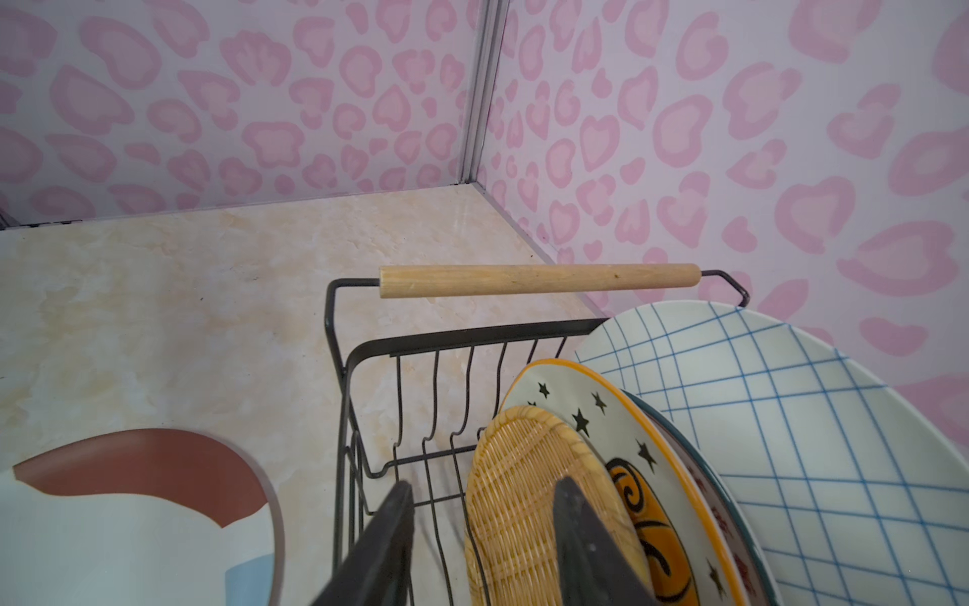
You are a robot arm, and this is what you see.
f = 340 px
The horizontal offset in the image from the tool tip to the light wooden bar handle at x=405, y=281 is 42mm left.
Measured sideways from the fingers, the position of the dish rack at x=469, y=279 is 5mm left.
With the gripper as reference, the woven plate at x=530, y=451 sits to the right.
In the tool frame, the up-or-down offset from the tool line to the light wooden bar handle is 10mm up.
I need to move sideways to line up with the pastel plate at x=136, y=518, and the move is 260mm left.
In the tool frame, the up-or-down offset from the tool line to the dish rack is 6mm up.
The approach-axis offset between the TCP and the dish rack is 133mm.
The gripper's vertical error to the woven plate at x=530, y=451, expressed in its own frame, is 100mm down.
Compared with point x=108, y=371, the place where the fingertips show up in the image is lower.
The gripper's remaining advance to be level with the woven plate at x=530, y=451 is 103mm.
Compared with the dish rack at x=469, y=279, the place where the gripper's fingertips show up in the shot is lower.
